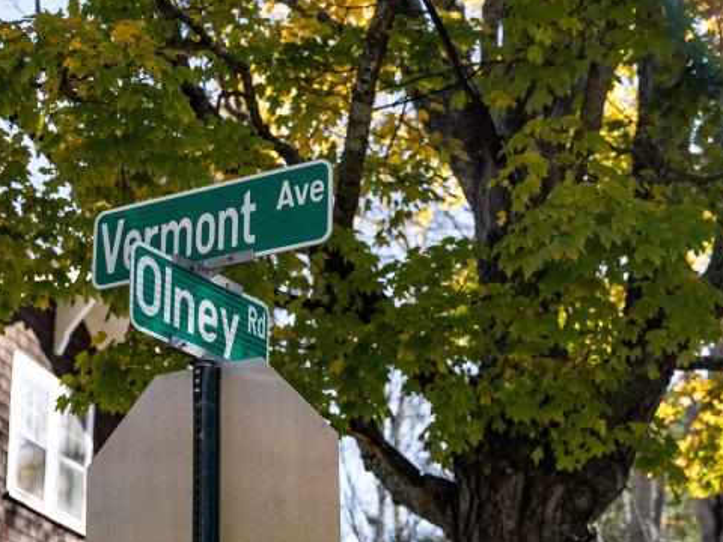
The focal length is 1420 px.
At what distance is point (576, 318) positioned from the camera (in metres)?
10.3

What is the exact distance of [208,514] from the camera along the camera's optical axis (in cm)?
439

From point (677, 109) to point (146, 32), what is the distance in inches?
172

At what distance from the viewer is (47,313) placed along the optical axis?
21.3 meters

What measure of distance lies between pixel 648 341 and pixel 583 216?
184cm

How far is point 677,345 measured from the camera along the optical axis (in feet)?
35.1

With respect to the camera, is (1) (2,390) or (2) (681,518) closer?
(1) (2,390)

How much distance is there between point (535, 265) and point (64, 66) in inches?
127

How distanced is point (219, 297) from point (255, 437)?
0.56m

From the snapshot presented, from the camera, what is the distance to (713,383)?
16338mm

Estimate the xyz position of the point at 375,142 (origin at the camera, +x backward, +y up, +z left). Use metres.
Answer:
(-14.27, 1.28, -0.14)

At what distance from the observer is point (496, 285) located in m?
10.1

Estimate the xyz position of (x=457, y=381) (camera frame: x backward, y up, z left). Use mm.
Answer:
(-9903, -771, -662)

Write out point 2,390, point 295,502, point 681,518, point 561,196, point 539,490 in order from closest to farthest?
1. point 295,502
2. point 561,196
3. point 539,490
4. point 2,390
5. point 681,518

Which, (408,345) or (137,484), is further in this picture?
(408,345)

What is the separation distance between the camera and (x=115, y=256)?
513 cm

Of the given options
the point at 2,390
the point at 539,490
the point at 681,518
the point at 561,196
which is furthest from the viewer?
the point at 681,518

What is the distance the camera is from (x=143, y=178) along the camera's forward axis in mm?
9426

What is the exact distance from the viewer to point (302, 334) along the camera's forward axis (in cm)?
998

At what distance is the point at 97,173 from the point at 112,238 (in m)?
4.15

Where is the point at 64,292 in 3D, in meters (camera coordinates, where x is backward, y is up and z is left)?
(-10.01, -0.15, 2.13)

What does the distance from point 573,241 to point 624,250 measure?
69 centimetres

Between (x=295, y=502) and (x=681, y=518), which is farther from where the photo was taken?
(x=681, y=518)
